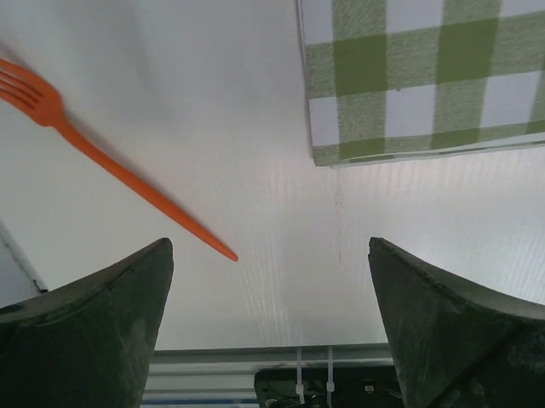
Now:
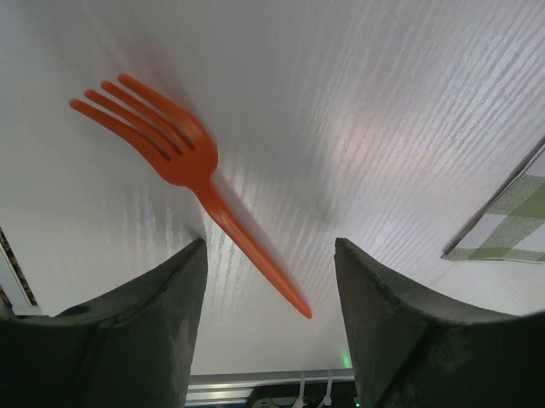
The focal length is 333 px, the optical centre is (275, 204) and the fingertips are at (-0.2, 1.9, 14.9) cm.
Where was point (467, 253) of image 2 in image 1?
[334, 152]
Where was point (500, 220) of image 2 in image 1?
[334, 104]
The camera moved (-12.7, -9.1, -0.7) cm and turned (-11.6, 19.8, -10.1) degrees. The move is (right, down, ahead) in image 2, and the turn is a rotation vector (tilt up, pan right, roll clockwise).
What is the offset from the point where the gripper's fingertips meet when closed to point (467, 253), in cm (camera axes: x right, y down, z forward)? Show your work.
In image 1: (334, 152)
Lens distortion: small
Without the rotation = (334, 152) rotated by (11.6, -19.8, 10.1) degrees = (233, 81)
Parallax in x = 233 − 467 = -234 px
Pixels from centre = 233 − 275 = -42 px
Depth = (focal length × move right − pixels from centre × move ahead) ÷ parallax = (333 × (-12.7) − (-42) × (-0.7)) ÷ (-234) = (-4229.1 − 29.4) ÷ (-234) = -4258.5 ÷ (-234) = 18.2 cm
Right of the camera ≈ 10.7 cm
Down from the camera ≈ 2.7 cm
From the fingertips = (right, down, depth) − fingertips = (10.7, 2.7, 18.2) − (-0.2, 1.9, 14.9) = (10.9, 0.8, 3.3) cm
Would the fingertips close on that exact spot? no
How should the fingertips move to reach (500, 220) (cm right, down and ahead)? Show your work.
In image 1: (334, 104)
Lens distortion: small
Without the rotation = (334, 104) rotated by (11.6, -19.8, 10.1) degrees = (242, 29)
Parallax in x = 242 − 500 = -258 px
Pixels from centre = 242 − 275 = -33 px
Depth = (focal length × move right − pixels from centre × move ahead) ÷ parallax = (333 × (-12.7) − (-33) × (-0.7)) ÷ (-258) = (-4229.1 − 23.1) ÷ (-258) = -4252.2 ÷ (-258) = 16.5 cm
Right of the camera ≈ 11.3 cm
Down from the camera ≈ 0.8 cm
From the fingertips = (right, down, depth) − fingertips = (11.3, 0.8, 16.5) − (-0.2, 1.9, 14.9) = (11.5, -1.1, 1.6) cm
Would the fingertips close on that exact spot? no
